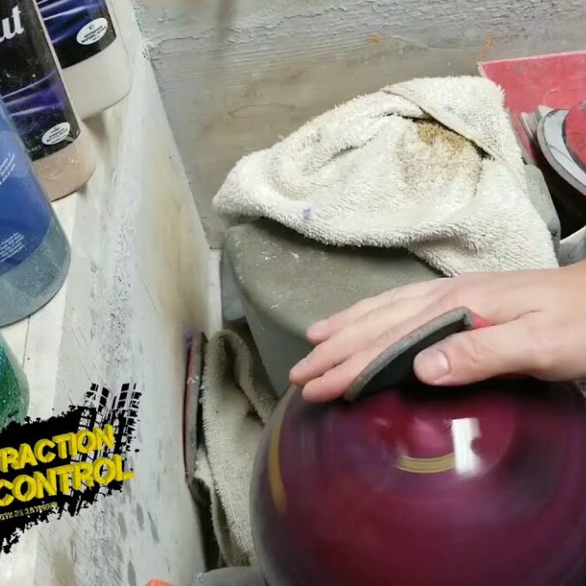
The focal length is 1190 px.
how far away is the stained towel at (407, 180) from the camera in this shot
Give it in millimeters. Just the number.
923

